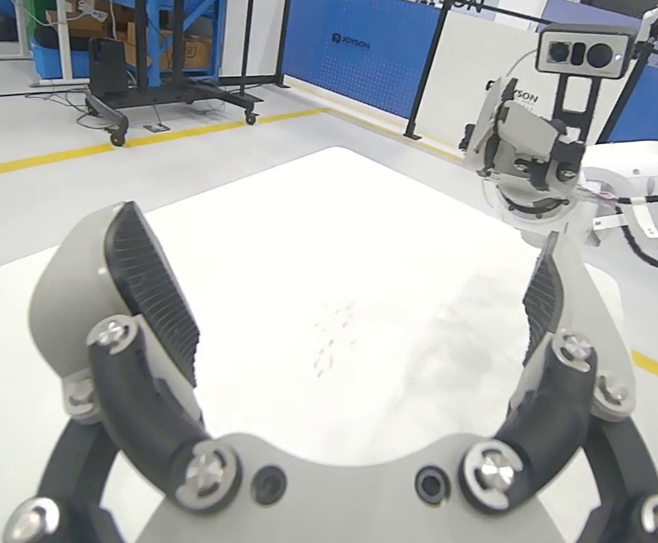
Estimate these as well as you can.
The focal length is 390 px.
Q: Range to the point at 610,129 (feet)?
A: It's roughly 8.2ft from the lens.
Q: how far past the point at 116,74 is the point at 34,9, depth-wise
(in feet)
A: The gap is 1.3ft.
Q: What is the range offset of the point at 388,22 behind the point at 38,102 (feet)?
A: Depth difference is 2.2ft.
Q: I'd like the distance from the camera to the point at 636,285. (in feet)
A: It's roughly 6.6ft from the lens.
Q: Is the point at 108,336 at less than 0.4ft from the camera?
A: yes
